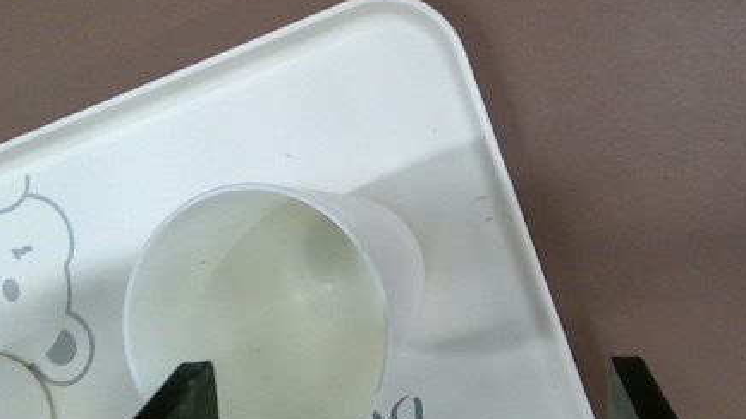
Q: how far should the hand go to the side and up or down to be in front of the tray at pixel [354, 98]
Round it. Spell it out.
A: Left by three centimetres / up by six centimetres.
Q: Give the along-axis distance from the fingertip plane to the tray. Round it. Spell it out.
A: Ten centimetres.
